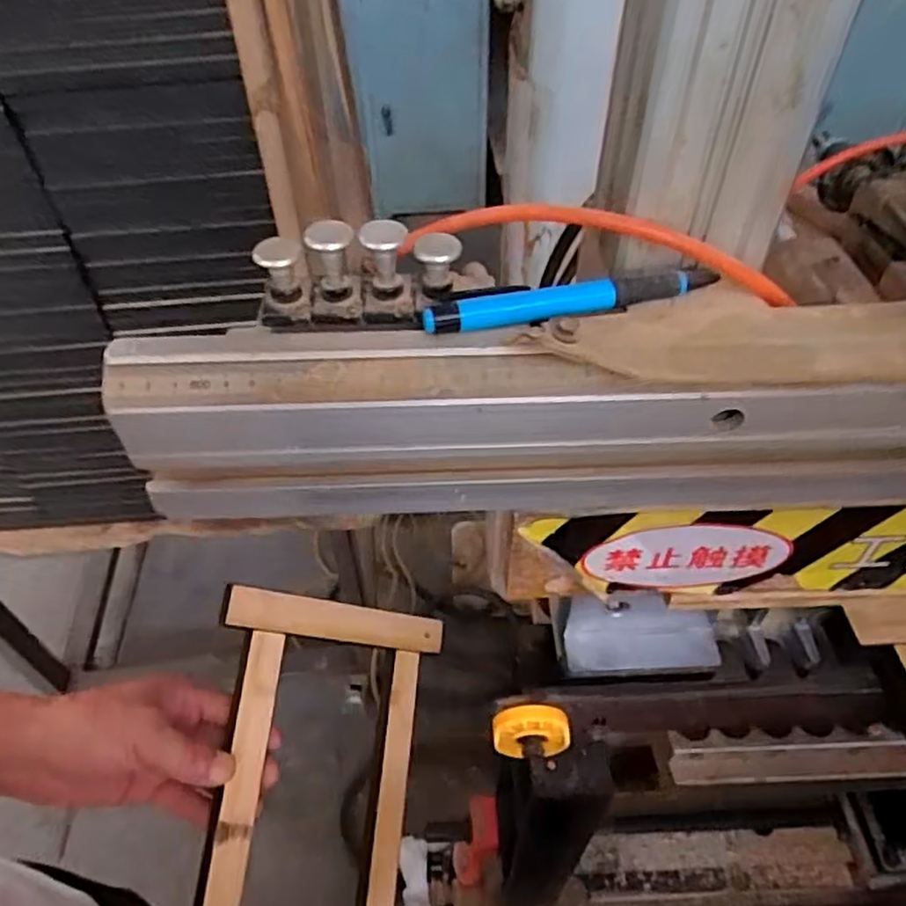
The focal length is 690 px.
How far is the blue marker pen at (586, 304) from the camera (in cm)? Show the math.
Edges: (420, 321), (718, 279)
Real size parallel to the image plane ~ 12.3 cm
Size in pixels = sqrt((718 - 420)**2 + (321 - 279)**2) = 301 px
Depth = focal length * real size / size in pixels = 690 * 12.3 / 301 = 28.2 cm
